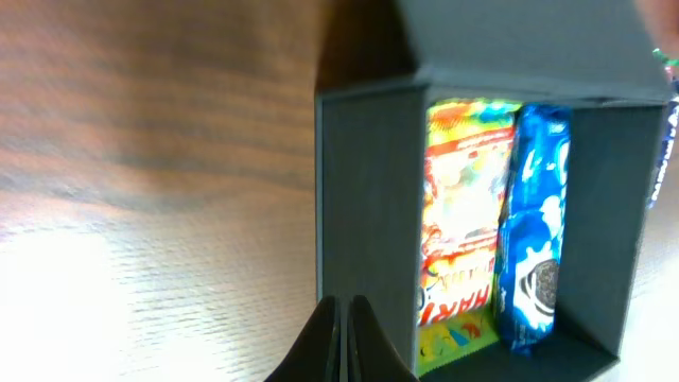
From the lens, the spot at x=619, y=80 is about 0.174 m away.
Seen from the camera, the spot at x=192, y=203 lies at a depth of 0.160 m.
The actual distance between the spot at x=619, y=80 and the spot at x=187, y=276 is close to 0.237 m.
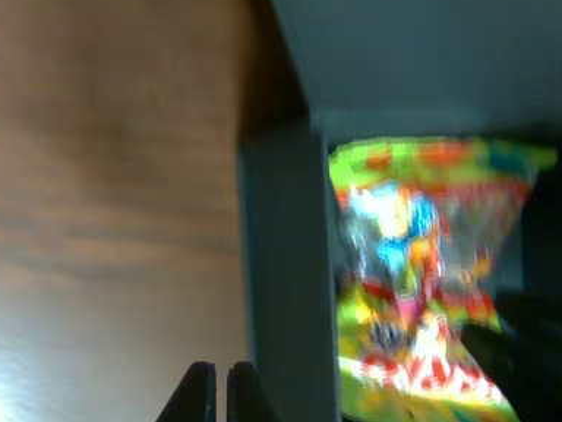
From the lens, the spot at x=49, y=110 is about 0.209 m away.
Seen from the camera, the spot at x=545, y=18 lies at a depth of 0.269 m.
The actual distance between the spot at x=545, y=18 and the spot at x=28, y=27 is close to 0.261 m.
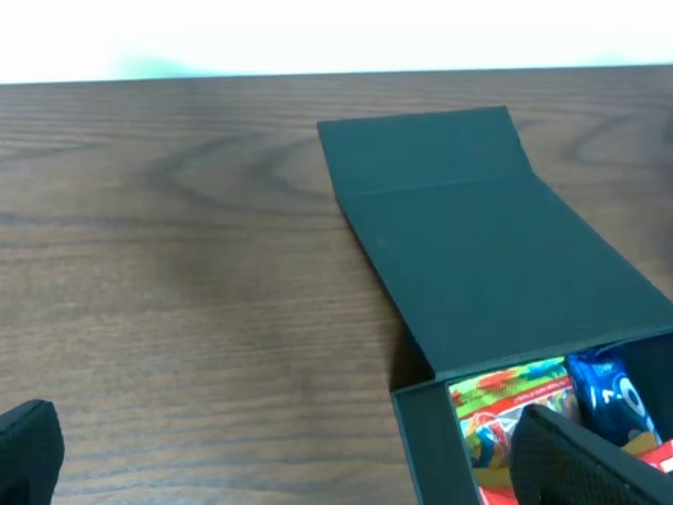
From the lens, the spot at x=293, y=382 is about 0.361 m away.
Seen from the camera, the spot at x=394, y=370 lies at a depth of 0.385 m.
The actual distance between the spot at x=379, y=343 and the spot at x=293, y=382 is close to 0.076 m.
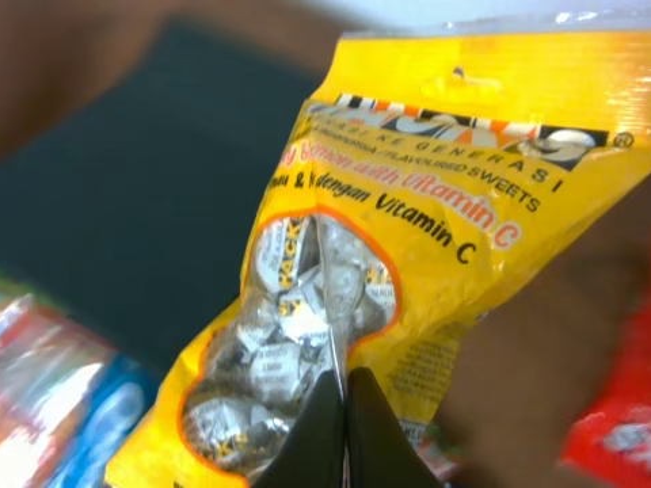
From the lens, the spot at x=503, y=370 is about 0.291 m away.
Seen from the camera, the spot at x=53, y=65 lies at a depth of 0.387 m.
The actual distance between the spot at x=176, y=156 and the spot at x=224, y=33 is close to 0.120 m.
